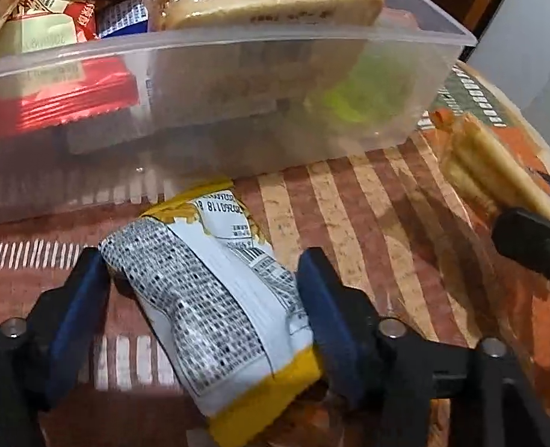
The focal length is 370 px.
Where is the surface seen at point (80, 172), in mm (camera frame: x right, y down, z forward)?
(-66, -16, 113)

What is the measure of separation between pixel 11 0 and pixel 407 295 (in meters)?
0.183

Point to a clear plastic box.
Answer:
(433, 38)

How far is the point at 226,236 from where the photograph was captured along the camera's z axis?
11.9 cm

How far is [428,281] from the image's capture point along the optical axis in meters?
0.148

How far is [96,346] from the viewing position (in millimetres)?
104

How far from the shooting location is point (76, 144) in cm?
10.0

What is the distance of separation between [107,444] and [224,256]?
7.0 cm

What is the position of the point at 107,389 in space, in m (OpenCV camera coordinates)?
(-0.049, 0.054, 0.099)

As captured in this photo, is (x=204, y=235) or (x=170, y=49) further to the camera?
(x=204, y=235)

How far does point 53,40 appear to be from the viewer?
96 millimetres

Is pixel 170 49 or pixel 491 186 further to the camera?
pixel 491 186

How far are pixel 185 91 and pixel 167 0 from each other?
2.7 centimetres

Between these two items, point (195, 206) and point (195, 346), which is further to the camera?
point (195, 206)

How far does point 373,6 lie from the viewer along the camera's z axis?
0.342 feet

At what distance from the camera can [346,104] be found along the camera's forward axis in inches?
5.48

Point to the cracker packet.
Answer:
(481, 165)

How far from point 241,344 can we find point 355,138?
0.362 feet

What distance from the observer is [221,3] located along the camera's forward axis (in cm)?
8.7
